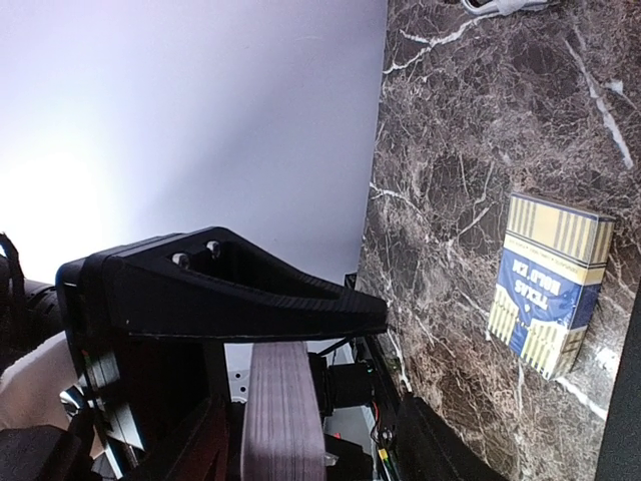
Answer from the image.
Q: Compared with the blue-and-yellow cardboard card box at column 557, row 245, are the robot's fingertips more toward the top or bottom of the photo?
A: bottom
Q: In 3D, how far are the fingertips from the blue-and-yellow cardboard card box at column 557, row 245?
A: 14.4 cm
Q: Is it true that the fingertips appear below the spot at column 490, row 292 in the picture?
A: yes
